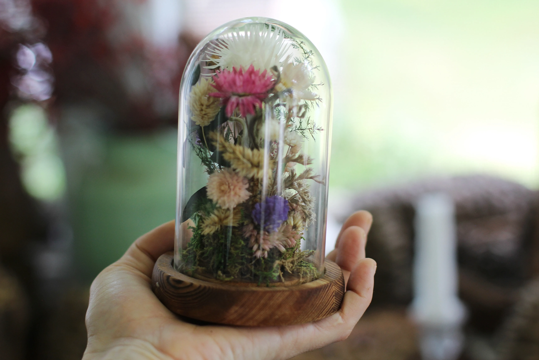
(1) How long is the glass cloche please? Report lengths in cm. Just the number.
Solution: 13.7
(2) Actual length of the wooden base, please. Report lengths in cm. Just the number.
Solution: 9.1
(3) What's the distance from my viewpoint to the dried grass sprig @ [243, 158]? Report lengths in cm. Just the number.
Solution: 28.5
(4) The dried grass sprig @ [243, 158] width? Report lengths in cm. Just the number.
Solution: 1.3
(5) how long is the cream pompom flower @ [250, 48] actually, not in the image
Report lengths in cm. Just the number.
Solution: 4.3
(6) How far apart are the glass cloche @ [254, 157] and the cream pompom flower @ [250, 48] in real space, point to point? Report lengths in cm. Just the number.
Solution: 5.8
(7) Could you tell me how long the dried grass sprig @ [243, 158] is in the real world? Report lengths in cm. Just the number.
Solution: 3.6
